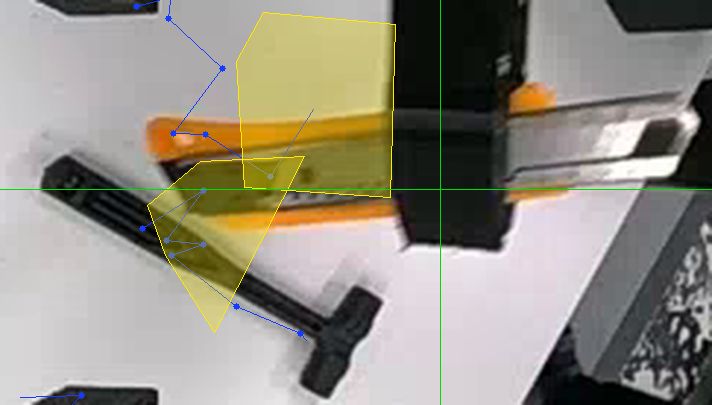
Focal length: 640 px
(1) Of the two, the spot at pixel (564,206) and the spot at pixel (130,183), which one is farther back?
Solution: the spot at pixel (564,206)
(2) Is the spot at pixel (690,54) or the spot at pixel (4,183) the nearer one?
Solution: the spot at pixel (4,183)
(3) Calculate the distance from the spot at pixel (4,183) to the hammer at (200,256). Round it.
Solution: roughly 10 cm
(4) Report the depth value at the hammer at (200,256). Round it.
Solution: roughly 34 cm
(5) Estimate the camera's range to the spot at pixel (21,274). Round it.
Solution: roughly 32 cm
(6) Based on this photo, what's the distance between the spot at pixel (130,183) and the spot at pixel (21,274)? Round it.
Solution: roughly 7 cm
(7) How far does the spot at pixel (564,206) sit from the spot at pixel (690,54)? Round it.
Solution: roughly 21 cm
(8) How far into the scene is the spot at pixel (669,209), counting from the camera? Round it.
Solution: roughly 188 cm
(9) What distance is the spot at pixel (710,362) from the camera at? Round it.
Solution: roughly 210 cm
